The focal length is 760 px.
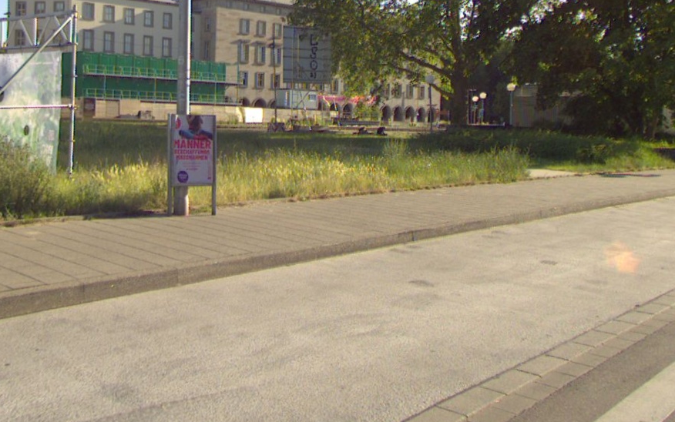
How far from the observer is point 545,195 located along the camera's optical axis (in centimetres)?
1472

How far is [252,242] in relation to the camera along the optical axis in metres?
7.80

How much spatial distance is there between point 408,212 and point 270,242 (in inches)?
137

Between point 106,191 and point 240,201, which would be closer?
point 106,191

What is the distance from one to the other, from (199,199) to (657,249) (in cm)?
585

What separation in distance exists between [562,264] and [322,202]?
12.5ft

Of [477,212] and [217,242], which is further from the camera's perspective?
[477,212]

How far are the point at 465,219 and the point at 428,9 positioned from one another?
126ft

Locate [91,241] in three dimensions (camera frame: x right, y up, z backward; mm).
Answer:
(-2368, -303, -7185)

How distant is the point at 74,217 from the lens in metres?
8.53

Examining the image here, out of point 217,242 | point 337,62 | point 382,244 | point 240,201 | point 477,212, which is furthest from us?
point 337,62

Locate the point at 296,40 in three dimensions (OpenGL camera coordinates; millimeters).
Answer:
(-2651, 10642, -49359)

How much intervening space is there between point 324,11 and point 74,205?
4310cm

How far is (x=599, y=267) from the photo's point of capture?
8965 mm

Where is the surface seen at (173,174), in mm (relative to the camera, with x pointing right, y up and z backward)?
(-2055, 425, -9434)

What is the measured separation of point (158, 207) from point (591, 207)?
27.0 feet

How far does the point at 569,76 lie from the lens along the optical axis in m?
36.8

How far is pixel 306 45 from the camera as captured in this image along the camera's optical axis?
49.9 meters

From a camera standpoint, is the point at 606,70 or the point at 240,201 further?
the point at 606,70

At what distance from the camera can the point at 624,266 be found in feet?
30.2

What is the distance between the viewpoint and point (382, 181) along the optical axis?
14057 millimetres

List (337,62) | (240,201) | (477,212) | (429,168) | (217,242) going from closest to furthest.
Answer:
(217,242) < (240,201) < (477,212) < (429,168) < (337,62)

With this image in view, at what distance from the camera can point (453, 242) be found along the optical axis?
9686 mm
